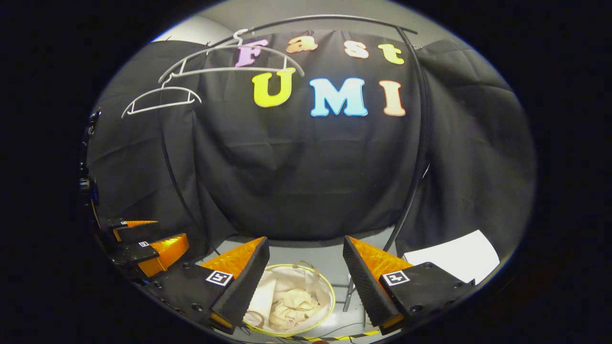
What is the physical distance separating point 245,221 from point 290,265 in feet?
2.085

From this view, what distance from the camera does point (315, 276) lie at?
0.512m

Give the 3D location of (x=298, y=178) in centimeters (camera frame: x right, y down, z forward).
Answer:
(-5.4, 1.9, 95.1)

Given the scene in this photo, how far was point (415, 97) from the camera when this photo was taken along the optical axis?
0.688 m

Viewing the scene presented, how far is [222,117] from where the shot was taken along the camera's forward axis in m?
0.857

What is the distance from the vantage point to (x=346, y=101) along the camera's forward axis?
788 millimetres

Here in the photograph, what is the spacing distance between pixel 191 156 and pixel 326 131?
977 mm

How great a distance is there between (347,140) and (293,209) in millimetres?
631

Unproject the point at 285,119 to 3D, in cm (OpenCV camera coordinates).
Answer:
(-13.1, -37.8, 84.6)

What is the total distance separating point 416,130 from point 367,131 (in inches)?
13.75

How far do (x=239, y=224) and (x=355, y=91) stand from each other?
135.4 cm

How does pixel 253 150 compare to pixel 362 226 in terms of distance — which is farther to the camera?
pixel 362 226

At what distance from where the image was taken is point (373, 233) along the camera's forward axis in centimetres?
114.0

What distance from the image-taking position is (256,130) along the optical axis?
2.867 feet

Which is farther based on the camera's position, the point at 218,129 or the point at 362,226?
the point at 362,226

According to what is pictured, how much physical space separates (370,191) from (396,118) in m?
0.584

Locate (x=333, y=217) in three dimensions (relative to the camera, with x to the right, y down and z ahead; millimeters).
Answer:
(192, 339, 1051)

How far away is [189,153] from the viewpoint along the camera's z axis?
0.858 meters

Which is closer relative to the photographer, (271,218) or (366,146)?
(366,146)

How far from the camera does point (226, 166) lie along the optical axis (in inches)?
36.77

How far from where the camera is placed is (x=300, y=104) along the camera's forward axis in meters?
0.815
